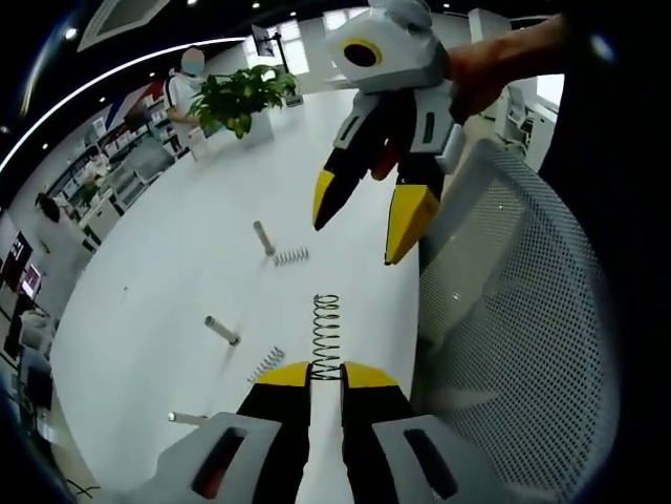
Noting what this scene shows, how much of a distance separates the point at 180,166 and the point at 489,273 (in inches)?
48.29

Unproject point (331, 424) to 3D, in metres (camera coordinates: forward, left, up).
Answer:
(0.174, -0.002, -0.158)

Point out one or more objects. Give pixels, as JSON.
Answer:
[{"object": "mesh chair", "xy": [514, 314]}, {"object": "spring", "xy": [326, 334]}]

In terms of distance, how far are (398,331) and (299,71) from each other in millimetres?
5839

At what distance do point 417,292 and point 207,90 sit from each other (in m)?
0.865

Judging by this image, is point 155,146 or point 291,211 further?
point 155,146

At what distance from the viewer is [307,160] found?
52.1 centimetres

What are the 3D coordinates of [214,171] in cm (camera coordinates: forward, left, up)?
(63.4, 38.9, 30.3)

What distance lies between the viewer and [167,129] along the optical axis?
3.466 m

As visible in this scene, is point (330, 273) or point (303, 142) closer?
point (330, 273)

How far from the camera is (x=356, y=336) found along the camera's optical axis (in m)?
0.230

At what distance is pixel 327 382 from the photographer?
20.3 centimetres

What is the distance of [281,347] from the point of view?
236 mm

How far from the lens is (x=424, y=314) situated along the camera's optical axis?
29.3cm

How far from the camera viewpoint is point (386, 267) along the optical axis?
0.279m

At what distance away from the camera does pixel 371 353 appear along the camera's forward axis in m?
0.215

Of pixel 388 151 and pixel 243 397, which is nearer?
pixel 388 151

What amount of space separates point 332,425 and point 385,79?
29.8 cm
